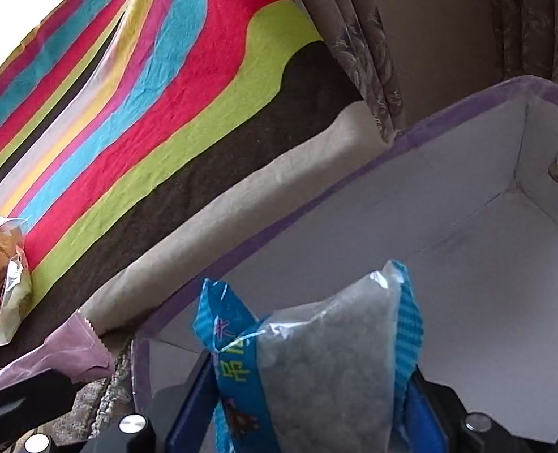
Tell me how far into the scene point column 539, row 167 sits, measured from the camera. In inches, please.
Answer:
8.1 inches
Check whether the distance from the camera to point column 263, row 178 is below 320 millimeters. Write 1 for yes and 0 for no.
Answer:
1
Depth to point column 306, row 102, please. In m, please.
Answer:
0.175 meters
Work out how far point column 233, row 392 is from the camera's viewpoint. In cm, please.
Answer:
9.6 centimeters
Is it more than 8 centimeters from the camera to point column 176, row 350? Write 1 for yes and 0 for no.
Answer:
1
